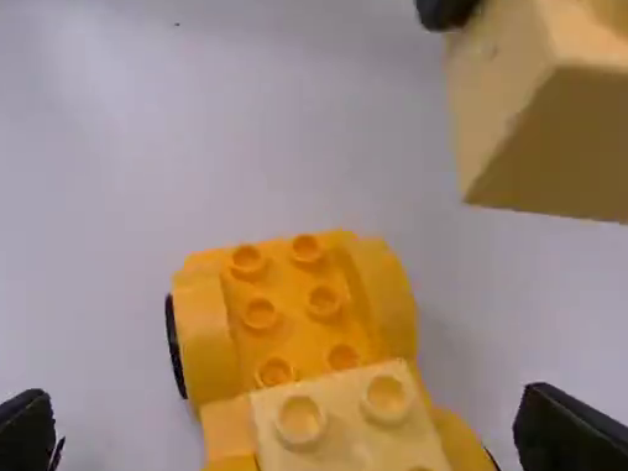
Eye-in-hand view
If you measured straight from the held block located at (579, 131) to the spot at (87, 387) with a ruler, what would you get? About 0.127 m apart.
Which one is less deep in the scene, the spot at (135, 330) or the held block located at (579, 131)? Should be the held block located at (579, 131).
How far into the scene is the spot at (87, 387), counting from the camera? Estimated at 0.126 m.
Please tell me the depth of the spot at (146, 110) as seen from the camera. Somewhere near 0.197 m.
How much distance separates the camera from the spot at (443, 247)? It's about 0.166 m away.
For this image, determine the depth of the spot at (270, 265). Roughly 0.122 m.
